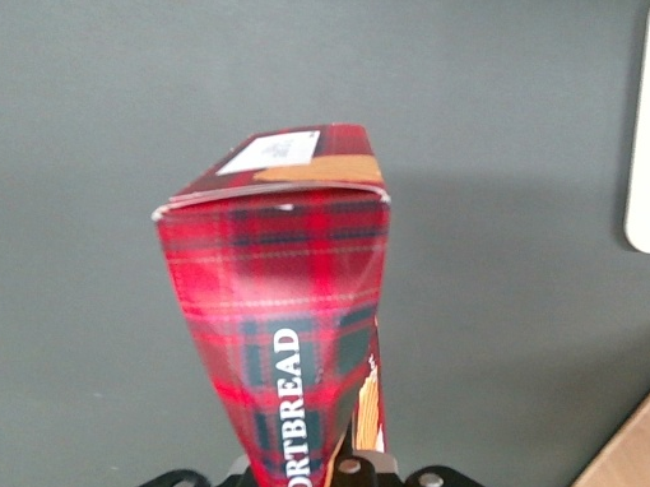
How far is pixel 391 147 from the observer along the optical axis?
50.0 cm

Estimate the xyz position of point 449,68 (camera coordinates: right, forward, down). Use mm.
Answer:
(119, 474, -168)

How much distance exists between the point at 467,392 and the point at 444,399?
2.9 centimetres

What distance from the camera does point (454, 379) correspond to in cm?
58.0

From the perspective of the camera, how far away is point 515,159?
497mm

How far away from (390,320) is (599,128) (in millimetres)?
296

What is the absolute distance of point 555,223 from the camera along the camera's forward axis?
1.691 ft

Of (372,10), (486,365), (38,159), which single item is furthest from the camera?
(486,365)

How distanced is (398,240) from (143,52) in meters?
0.309

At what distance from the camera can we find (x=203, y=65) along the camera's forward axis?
485mm

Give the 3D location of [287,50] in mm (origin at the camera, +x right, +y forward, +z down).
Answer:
(-35, 477, -182)

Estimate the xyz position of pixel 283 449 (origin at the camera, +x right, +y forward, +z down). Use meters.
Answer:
(-0.007, 0.087, 0.037)

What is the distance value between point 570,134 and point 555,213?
82 mm

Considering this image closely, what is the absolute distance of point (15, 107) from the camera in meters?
0.506

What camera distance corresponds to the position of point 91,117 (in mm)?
506

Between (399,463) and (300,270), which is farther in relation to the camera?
(399,463)

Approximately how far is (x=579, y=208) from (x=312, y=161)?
1.633 feet

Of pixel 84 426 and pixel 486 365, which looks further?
pixel 84 426

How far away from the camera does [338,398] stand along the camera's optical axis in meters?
0.087

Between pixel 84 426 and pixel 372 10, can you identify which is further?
pixel 84 426

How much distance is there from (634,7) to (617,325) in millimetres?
334

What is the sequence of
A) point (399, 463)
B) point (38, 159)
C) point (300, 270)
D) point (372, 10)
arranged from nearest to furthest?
point (300, 270) < point (372, 10) < point (38, 159) < point (399, 463)

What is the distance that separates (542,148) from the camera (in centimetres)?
49.3
